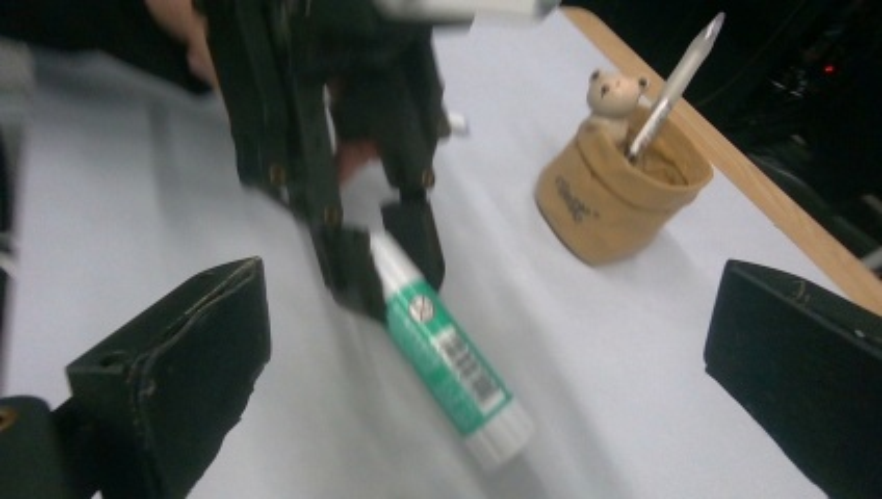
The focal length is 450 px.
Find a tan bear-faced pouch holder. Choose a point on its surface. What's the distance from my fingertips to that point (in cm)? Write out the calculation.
Where the fingertips would meet: at (476, 275), depth ≈ 11.2 cm
Tan bear-faced pouch holder: at (608, 198), depth ≈ 25.7 cm
Ahead = object depth − fingertip depth = 25.7 − 11.2 = 14.5 cm
Right of the fingertips ≈ 8.7 cm
Down from the fingertips ≈ -3.5 cm
Distance = √(ahead² + right² + down²) = √(14.5² + 8.7² + (-3.5)²) = 17.3 cm
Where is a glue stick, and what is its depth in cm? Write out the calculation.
Position in the image: (485, 412)
Opposite edges: (413, 367), (463, 331)
Size in pixels = √((463 − 413)² + (367 − 331)²) = 62 px
True size ≈ 2.3 cm
Depth = focal length × true size / size in pixels = 450 × 2.3 / 62 = 16.7 cm
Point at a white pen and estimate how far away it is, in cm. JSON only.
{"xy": [702, 44], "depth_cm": 26.1}
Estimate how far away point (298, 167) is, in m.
0.148
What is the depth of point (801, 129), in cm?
173.5
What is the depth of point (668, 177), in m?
0.286
